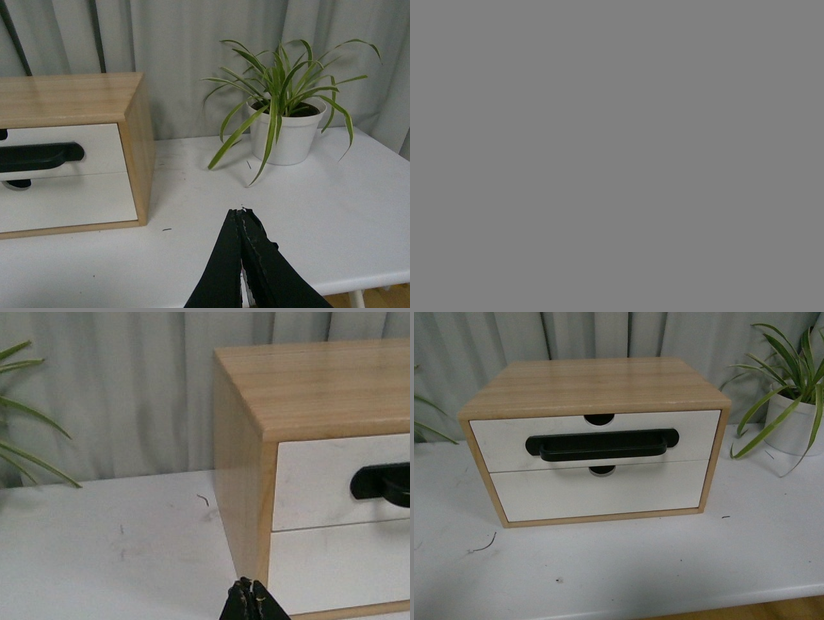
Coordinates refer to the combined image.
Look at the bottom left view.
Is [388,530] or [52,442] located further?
[52,442]

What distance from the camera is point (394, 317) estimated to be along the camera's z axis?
23.61 inches

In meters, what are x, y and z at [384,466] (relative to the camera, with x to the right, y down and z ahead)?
(0.136, 0.000, 0.323)

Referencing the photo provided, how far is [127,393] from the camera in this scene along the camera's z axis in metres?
0.603

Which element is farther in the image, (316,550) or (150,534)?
(150,534)

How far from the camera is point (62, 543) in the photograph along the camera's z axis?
1.729 feet

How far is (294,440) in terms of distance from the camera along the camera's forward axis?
307 mm

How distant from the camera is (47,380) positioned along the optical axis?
22.64 inches

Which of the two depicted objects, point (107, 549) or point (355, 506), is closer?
point (355, 506)

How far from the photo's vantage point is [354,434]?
30.9 centimetres

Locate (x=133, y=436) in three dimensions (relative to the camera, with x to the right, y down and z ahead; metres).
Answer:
(-0.107, -0.044, 0.638)

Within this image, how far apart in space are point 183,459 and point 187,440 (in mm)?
34

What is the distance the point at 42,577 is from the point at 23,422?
234 mm

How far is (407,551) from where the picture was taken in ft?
1.216

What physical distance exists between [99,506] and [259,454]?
346 millimetres

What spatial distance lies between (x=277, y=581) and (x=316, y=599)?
0.159ft

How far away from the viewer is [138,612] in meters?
0.426
